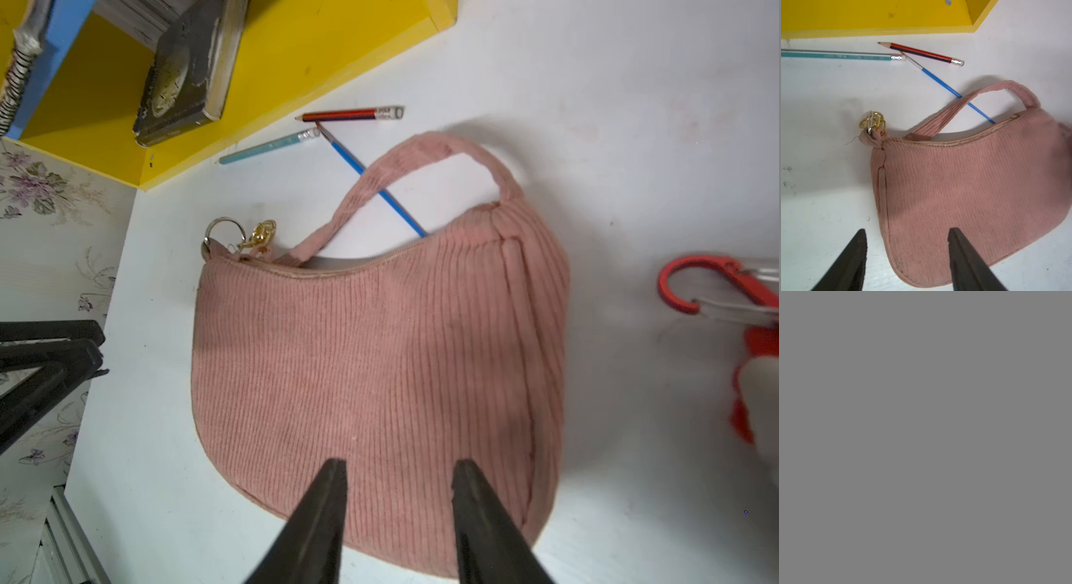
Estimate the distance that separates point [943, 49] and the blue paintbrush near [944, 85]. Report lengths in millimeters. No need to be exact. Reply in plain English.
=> The estimated distance from the blue paintbrush near [944, 85] to point [943, 49] is 53 millimetres.
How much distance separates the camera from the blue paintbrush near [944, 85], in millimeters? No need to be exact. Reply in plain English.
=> Measured from the camera, the blue paintbrush near [944, 85] is 228 millimetres away.
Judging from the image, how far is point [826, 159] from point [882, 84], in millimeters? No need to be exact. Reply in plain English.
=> The Euclidean distance from point [826, 159] to point [882, 84] measures 107 millimetres.
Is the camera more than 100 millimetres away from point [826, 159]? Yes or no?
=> yes
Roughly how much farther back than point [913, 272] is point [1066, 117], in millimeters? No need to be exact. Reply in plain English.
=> Relative to the camera, point [1066, 117] is deeper than point [913, 272] by 137 millimetres.
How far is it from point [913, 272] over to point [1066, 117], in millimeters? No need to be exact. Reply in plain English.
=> The real-world distance between point [913, 272] and point [1066, 117] is approximately 317 millimetres.
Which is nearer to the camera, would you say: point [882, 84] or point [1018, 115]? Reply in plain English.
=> Between point [882, 84] and point [1018, 115], the lens is nearest to point [882, 84].
